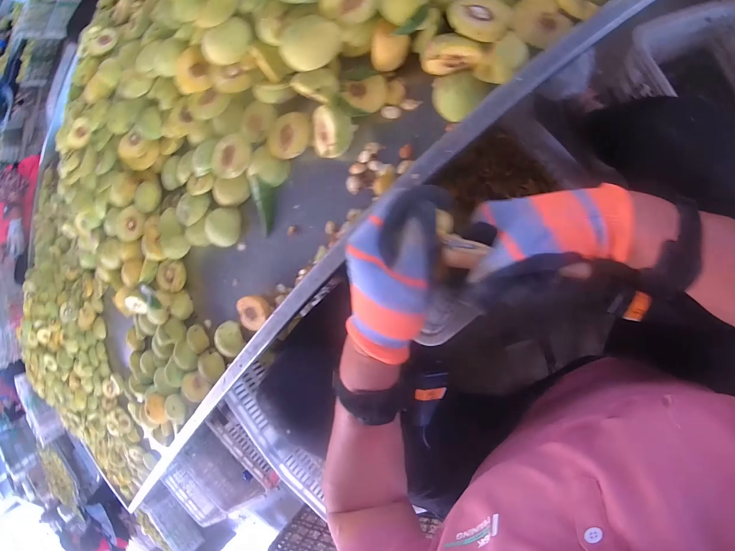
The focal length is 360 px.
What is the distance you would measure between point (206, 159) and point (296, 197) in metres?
0.153

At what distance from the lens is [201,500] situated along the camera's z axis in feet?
4.044

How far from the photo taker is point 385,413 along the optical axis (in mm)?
309

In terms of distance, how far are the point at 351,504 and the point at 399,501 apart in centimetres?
5.4

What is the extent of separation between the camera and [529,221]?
225mm

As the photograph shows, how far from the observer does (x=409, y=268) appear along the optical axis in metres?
0.252

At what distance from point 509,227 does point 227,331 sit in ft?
1.474

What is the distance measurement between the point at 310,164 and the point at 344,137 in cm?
8.6

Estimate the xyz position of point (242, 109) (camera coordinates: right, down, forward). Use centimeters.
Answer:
(-17.3, -22.5, 43.5)

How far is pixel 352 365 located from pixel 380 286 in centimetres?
8.6

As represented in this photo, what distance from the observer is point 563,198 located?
0.224 metres

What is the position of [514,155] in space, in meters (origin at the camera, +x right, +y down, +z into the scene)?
(0.271, -0.234, 0.625)

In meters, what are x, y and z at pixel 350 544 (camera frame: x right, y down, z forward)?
(-0.024, 0.255, 0.278)

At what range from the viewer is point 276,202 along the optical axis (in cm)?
47.4

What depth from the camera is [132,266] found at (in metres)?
0.585

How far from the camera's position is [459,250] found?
26.2 cm

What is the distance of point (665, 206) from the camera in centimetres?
18.9

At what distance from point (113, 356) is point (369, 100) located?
103.6cm
